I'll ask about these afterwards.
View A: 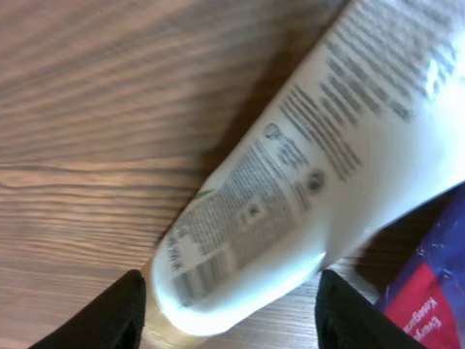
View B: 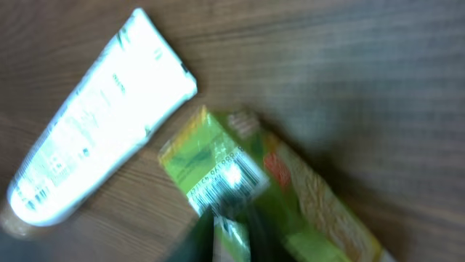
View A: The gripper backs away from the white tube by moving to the left.
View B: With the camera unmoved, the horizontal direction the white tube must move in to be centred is right.
